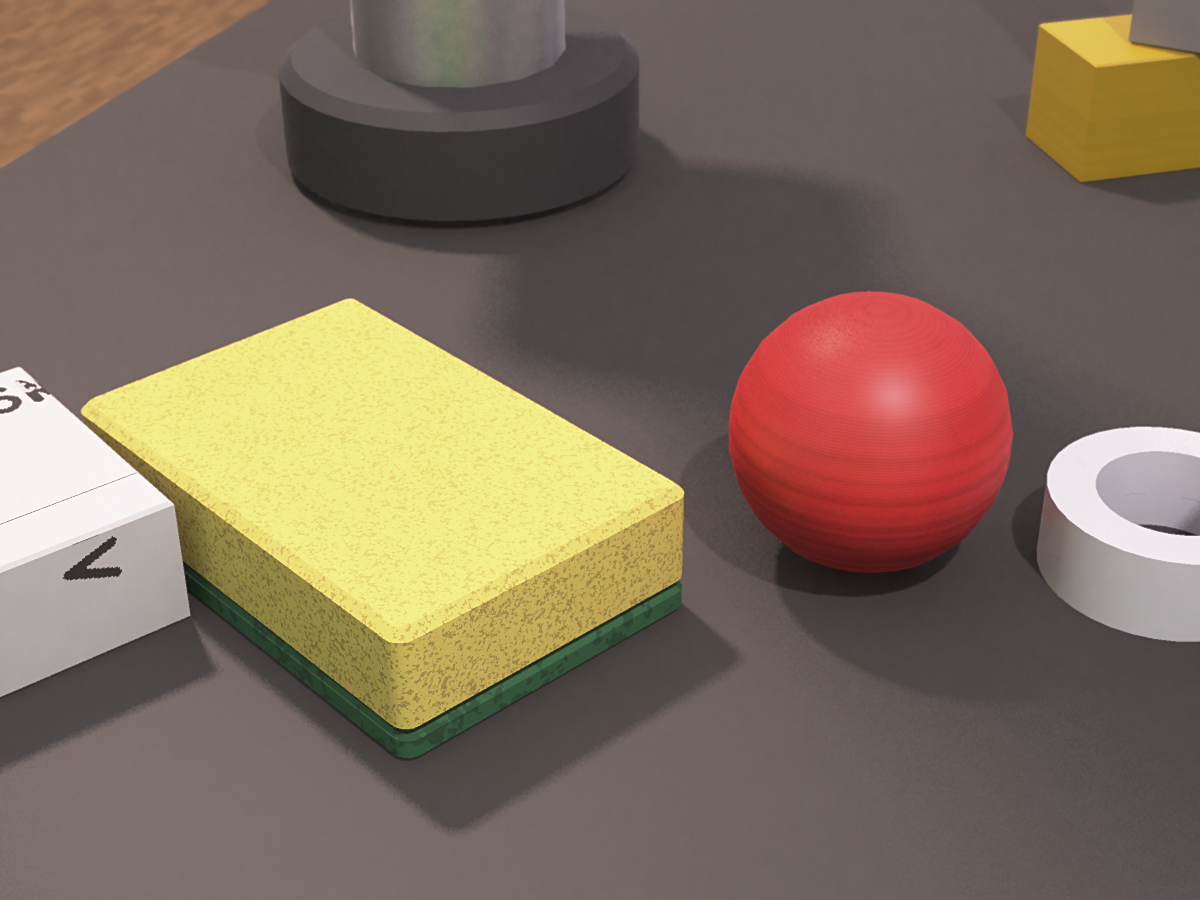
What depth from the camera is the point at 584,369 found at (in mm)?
483

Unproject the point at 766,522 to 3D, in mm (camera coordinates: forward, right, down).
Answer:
(397, 34, 15)

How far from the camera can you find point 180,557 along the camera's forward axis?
15.29 inches

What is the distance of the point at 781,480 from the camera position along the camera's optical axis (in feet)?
1.256

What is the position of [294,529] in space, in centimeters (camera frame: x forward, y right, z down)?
(37.1, -5.9, 1.5)

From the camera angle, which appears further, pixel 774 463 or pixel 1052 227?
pixel 1052 227

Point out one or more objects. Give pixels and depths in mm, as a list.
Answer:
- sponge (397,519): 374 mm

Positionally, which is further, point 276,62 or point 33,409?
point 276,62

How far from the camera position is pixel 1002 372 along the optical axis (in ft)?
1.578

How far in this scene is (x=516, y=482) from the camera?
1.262ft

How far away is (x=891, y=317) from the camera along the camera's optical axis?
38.3cm

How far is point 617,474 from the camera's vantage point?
38.7 centimetres

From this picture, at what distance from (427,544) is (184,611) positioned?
61mm

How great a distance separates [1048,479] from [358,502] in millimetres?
144

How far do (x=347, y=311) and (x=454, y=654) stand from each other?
0.120 m

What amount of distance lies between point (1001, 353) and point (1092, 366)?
0.074 ft

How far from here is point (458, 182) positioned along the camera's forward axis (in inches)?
21.31
